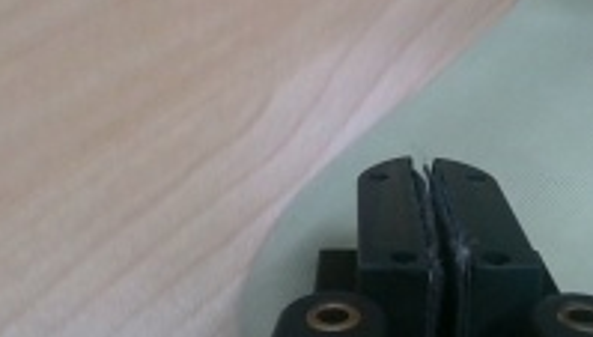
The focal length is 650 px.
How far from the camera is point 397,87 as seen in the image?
162mm

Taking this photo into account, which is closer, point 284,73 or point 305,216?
point 305,216

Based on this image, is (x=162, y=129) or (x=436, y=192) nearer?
(x=436, y=192)

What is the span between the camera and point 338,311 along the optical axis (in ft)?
0.246

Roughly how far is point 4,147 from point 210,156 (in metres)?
0.049

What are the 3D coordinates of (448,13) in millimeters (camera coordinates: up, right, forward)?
(42, 42, 175)

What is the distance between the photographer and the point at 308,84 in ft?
0.540

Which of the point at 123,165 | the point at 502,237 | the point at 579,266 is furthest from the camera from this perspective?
the point at 123,165

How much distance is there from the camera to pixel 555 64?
0.164 metres

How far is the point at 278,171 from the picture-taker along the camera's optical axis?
15.1cm

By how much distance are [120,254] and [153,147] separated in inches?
1.09

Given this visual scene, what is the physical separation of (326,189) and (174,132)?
0.040 m

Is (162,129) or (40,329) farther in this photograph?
(162,129)

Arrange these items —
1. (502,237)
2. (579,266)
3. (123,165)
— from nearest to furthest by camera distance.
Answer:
(502,237)
(579,266)
(123,165)

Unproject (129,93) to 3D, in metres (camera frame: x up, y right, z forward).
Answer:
(0.018, -0.041, 0.166)

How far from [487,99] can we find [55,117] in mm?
106

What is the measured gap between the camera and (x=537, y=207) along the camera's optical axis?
0.142 metres

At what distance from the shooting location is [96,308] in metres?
0.136

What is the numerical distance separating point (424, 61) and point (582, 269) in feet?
0.217

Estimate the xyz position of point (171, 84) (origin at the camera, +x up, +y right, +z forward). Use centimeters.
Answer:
(2.1, -3.1, 16.7)

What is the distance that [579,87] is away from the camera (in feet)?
0.523

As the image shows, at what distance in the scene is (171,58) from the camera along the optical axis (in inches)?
6.76

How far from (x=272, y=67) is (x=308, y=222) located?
0.046 meters
